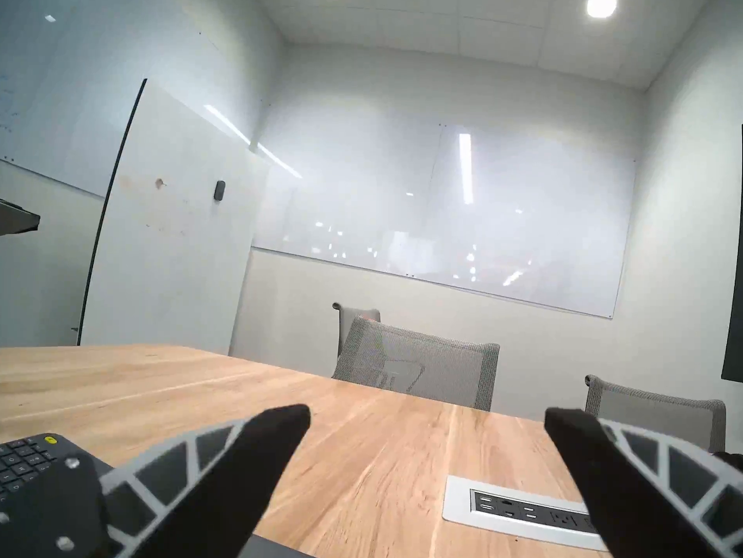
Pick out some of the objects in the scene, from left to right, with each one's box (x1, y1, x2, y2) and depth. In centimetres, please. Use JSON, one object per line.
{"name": "wall-mounted whiteboard", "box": [254, 97, 635, 317], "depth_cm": 274.3}
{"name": "gray mesh chair", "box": [332, 302, 381, 355], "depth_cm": 181.3}
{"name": "gray mesh chair", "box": [333, 316, 500, 411], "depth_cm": 111.0}
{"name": "white power outlet panel", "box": [442, 475, 608, 551], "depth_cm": 40.6}
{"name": "gray mesh chair", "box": [585, 375, 726, 452], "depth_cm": 100.4}

